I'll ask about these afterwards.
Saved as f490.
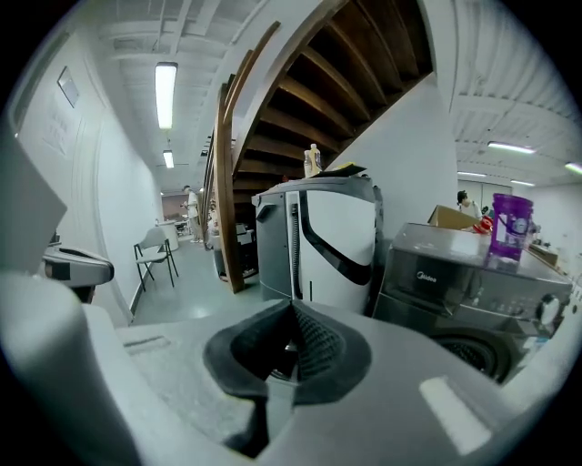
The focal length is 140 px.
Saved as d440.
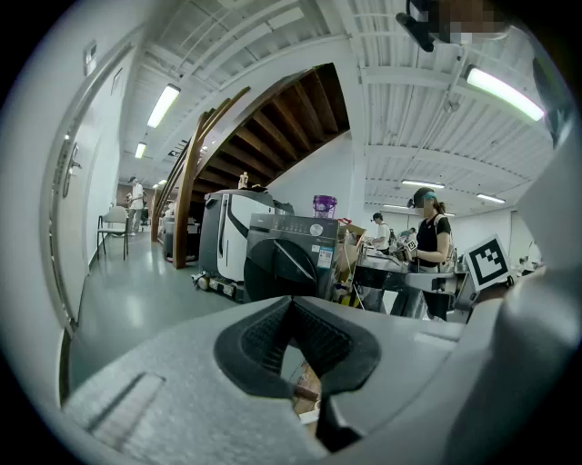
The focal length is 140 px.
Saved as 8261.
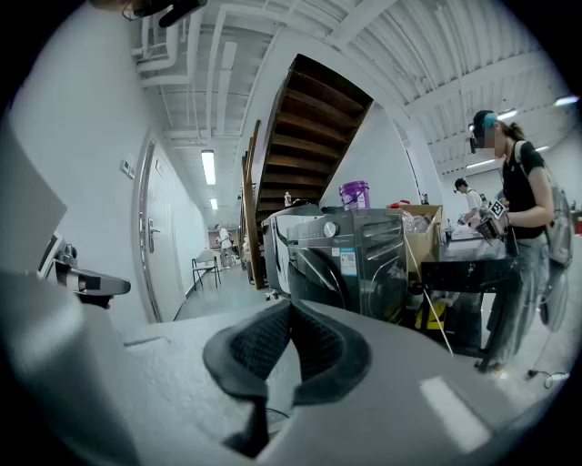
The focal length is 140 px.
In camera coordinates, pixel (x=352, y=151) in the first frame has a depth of 1.48 metres.
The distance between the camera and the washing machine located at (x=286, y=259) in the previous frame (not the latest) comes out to 0.71 metres.
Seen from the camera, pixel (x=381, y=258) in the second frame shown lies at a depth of 1.33 metres.
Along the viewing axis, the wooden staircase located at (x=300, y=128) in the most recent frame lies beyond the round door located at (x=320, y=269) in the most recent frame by 0.90 metres.
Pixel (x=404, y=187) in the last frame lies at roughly 1.36 metres from the camera.
